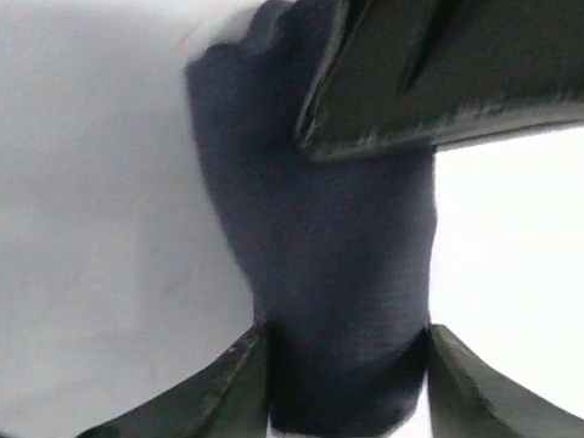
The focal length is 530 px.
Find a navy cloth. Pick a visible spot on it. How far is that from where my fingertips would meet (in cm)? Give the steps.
Where the fingertips would meet: pixel (352, 339), depth ≈ 14.9 cm
Navy cloth: pixel (330, 222), depth ≈ 13.1 cm
Forward = object depth − fingertip depth = 13.1 − 14.9 = -1.8 cm
Right of the fingertips ≈ -0.5 cm
Down from the fingertips ≈ -3.2 cm
Total distance = √(forward² + right² + down²) = √((-1.8)² + (-0.5)² + (-3.2)²) = 3.7 cm
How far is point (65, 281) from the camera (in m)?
0.138
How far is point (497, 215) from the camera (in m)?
0.207
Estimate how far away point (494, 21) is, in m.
0.092
